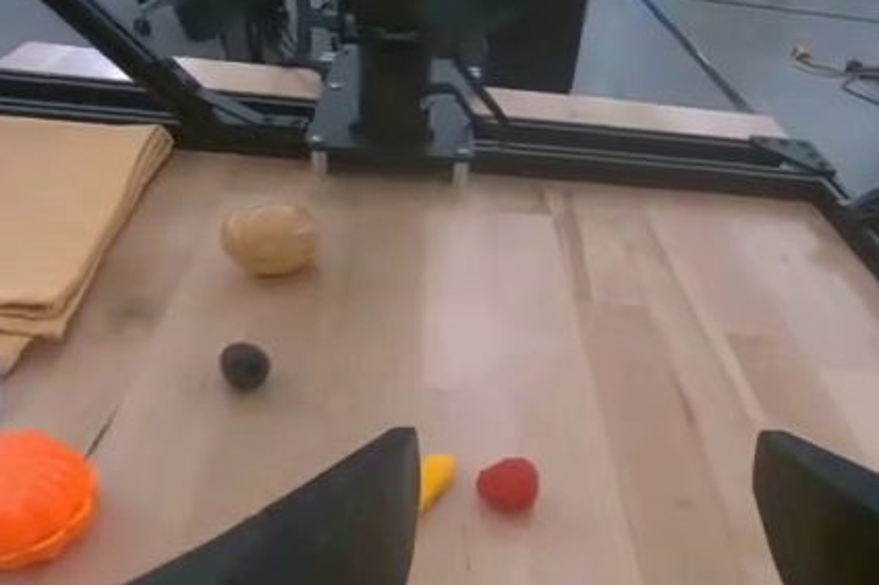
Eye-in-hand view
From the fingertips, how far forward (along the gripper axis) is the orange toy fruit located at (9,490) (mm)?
The approach-axis offset between the TCP and the orange toy fruit located at (9,490) is 110 mm.

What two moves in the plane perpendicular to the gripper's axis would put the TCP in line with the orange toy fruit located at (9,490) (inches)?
To center the orange toy fruit located at (9,490) on the tool axis, the gripper moves 7.6 in to the left and 2.9 in down.

